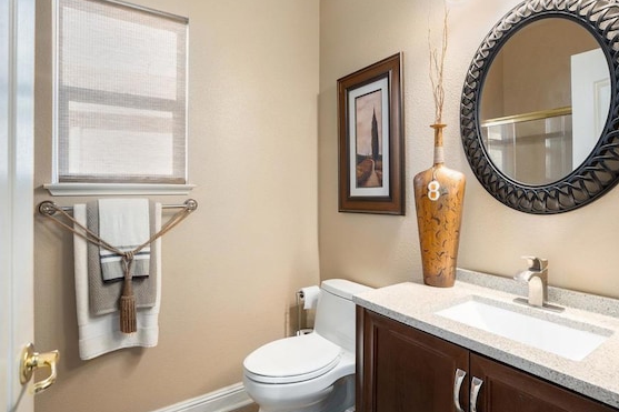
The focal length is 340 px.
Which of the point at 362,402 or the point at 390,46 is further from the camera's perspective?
the point at 390,46

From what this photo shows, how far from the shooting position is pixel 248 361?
1616 millimetres

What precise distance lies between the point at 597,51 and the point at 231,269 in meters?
1.92

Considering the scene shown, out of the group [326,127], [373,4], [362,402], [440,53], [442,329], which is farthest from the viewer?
[326,127]

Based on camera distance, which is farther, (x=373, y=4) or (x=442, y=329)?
(x=373, y=4)

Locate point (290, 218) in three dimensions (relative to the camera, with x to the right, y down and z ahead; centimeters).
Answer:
(-12, 8, 227)

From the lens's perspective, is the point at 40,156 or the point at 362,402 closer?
the point at 362,402

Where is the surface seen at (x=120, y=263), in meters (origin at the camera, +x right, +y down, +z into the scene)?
(-0.91, 0.28, 1.69)

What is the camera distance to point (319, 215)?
2.39 m

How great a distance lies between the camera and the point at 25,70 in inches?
27.0

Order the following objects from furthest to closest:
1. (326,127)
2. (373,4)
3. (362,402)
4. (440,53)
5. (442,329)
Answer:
(326,127)
(373,4)
(440,53)
(362,402)
(442,329)

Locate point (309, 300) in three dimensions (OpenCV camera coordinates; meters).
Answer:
(0.00, 0.58, 2.15)

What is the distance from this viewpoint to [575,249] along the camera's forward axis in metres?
1.13

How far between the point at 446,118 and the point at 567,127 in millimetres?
477

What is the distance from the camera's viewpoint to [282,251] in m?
2.25

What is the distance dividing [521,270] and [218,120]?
5.50 ft

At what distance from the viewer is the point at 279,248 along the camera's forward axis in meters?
2.23

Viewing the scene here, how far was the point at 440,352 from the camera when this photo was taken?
98 cm

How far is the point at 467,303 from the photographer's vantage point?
1252 mm

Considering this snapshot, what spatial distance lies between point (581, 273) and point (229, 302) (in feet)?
5.60

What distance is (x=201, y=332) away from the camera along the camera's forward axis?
1985 mm

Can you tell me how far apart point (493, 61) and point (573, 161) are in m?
0.49

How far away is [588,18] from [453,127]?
557 mm
